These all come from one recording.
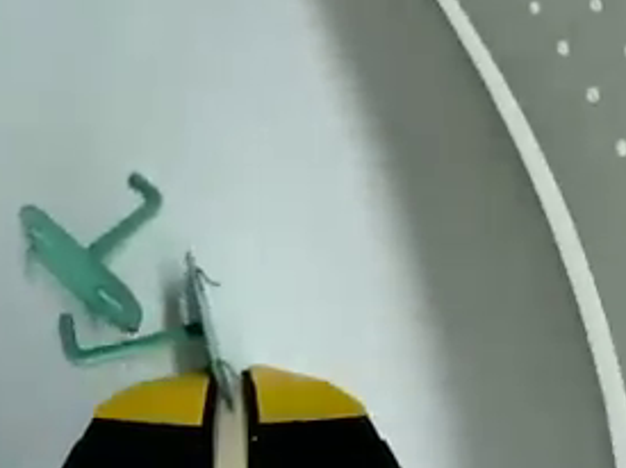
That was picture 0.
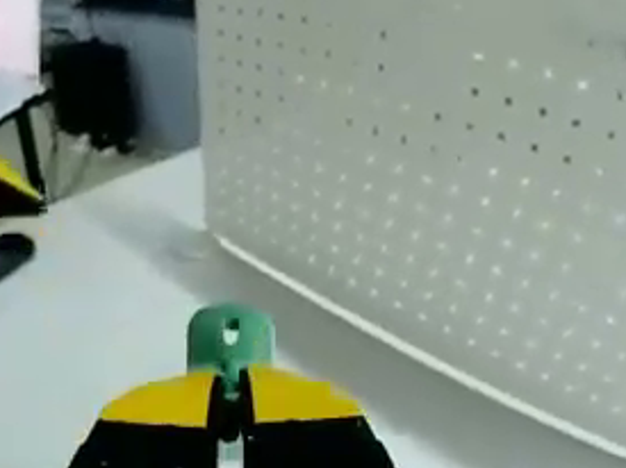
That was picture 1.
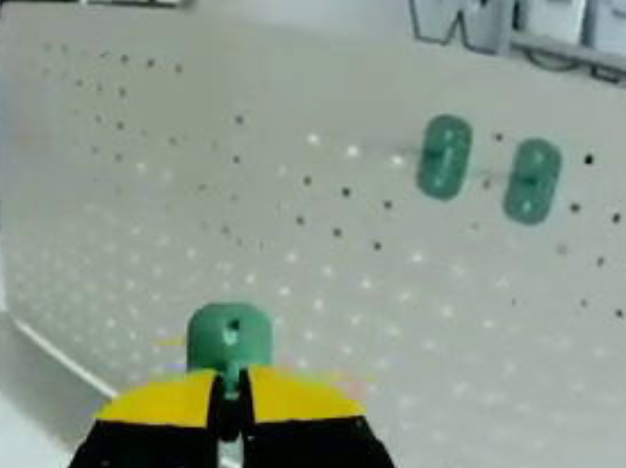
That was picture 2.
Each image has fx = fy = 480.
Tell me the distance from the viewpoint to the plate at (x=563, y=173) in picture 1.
about 29.6 centimeters

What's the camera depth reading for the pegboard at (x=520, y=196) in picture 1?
about 32.5 centimeters

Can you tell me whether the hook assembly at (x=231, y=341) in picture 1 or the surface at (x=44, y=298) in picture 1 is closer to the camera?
the hook assembly at (x=231, y=341) in picture 1

